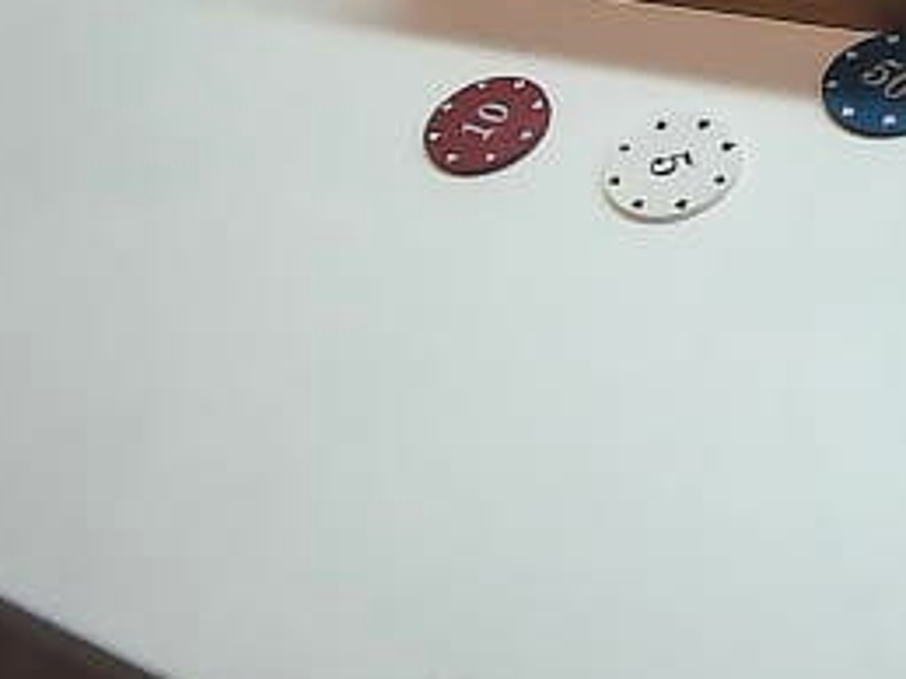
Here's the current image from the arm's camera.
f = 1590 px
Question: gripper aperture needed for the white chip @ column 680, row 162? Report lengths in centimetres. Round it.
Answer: 4

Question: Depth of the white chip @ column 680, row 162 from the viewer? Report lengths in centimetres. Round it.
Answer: 43

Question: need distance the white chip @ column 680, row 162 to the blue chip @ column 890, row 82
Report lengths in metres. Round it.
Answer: 0.06

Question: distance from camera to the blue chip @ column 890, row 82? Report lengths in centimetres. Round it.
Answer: 43

